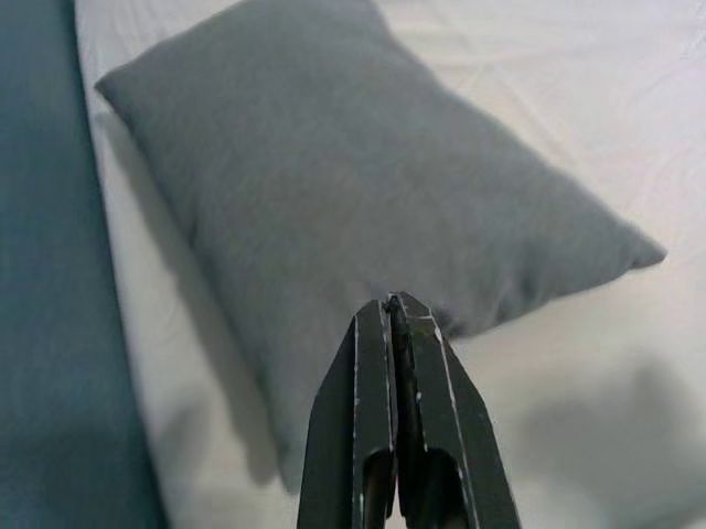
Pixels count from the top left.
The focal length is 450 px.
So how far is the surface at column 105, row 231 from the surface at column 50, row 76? About 5.1 inches
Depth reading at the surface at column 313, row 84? About 11.3 inches
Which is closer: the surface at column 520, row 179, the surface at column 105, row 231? The surface at column 520, row 179
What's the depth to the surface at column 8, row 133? About 11.0 inches
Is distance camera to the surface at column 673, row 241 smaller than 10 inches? No
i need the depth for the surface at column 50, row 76 About 13.9 inches
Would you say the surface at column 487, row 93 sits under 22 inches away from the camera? Yes
